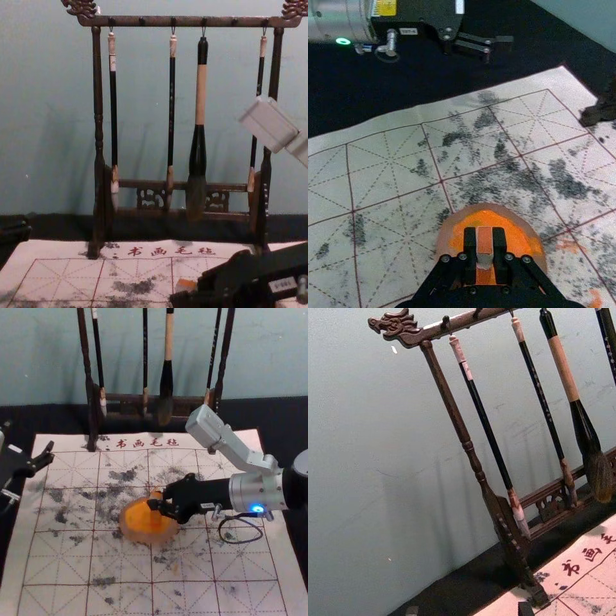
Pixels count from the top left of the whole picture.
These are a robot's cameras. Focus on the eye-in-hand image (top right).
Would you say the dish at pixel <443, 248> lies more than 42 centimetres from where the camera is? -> no
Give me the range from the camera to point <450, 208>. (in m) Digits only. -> 0.263
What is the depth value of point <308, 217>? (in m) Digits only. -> 0.268
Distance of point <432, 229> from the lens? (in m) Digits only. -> 0.250
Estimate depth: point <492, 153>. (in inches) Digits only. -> 12.0
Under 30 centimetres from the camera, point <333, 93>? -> no
